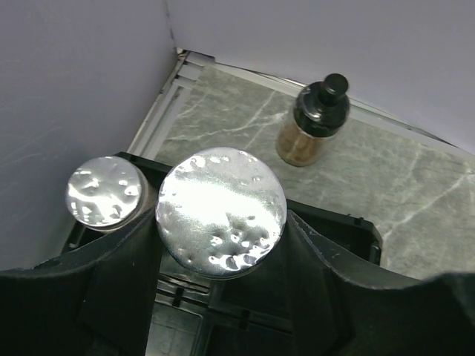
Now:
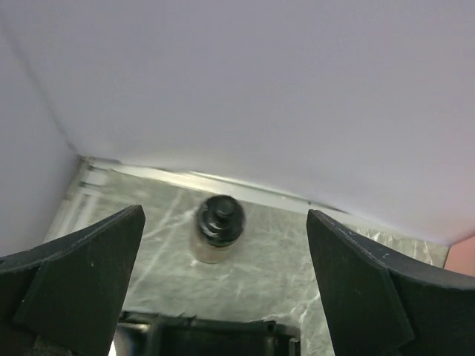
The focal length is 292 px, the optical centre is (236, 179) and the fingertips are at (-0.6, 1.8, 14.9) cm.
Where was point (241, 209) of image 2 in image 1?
[348, 98]
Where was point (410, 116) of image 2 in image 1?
out of view
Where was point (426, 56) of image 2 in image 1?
out of view
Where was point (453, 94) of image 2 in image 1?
out of view
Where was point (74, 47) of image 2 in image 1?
out of view
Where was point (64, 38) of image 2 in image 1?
out of view
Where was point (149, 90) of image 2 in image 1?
out of view
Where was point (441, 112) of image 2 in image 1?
out of view
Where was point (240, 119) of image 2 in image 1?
out of view
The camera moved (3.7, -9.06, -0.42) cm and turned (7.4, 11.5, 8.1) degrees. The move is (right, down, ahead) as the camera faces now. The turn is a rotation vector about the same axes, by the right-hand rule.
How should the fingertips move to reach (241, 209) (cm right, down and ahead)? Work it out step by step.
In image 1: (348, 98)
Lens distortion: small
Corrected for the turn = (348, 98) rotated by (-7.4, -11.5, -8.1) degrees = (274, 131)
Shift in y = 131 - 209 = -78 px
Pixels from centre = 131 - 179 = -48 px
Depth = (focal length * move down - pixels from centre * move ahead) / shift = (292 * (-9.06) - (-48) * (-0.42)) / (-78) = (-2645.52 - 20.16) / (-78) = -2665.68 / (-78) = 34.2 cm
Right of the camera = (x - centre x) * depth / focal length = (241 - 236) * 34.2 / 292 = 0.6 cm
Down from the camera = (y - centre y) * depth / focal length = (209 - 179) * 34.2 / 292 = 3.5 cm
From the fingertips = (right, down, depth) - fingertips = (0.6, 3.5, 34.2) - (-0.6, 1.8, 14.9) = (1.2, 1.7, 19.3) cm
Between the fingers? no
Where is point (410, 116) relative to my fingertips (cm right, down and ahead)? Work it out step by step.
In image 1: out of view, so can't triangulate
Depth: about 29.0 cm
Right of the camera: about 17.5 cm
Down from the camera: about -6.4 cm
From the fingertips = (right, down, depth) - fingertips = (17.5, -6.4, 29.0) - (-0.6, 1.8, 14.9) = (18.1, -8.2, 14.1) cm
Between the fingers? no
